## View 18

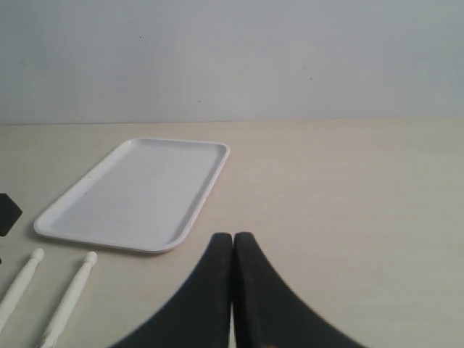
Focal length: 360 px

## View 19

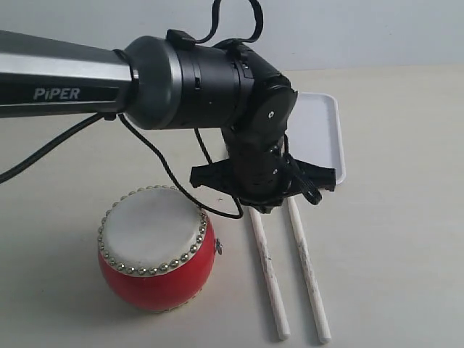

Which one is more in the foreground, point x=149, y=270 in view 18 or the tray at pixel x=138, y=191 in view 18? point x=149, y=270 in view 18
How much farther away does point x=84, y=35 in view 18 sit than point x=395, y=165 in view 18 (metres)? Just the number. 0.096
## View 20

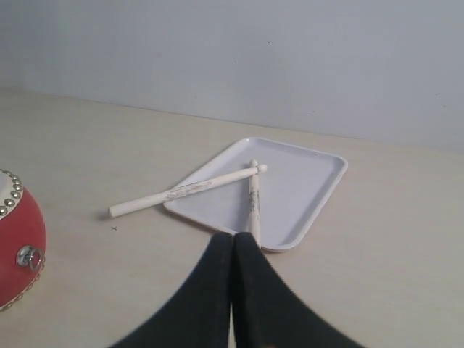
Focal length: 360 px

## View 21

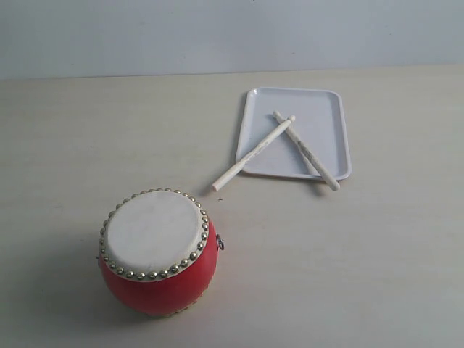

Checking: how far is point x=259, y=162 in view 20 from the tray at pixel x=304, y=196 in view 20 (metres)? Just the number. 0.110
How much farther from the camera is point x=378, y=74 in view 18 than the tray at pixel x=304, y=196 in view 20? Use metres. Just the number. 0.125
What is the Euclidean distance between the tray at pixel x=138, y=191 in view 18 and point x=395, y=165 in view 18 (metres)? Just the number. 0.370
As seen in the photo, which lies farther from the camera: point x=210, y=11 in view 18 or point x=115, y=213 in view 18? point x=210, y=11 in view 18
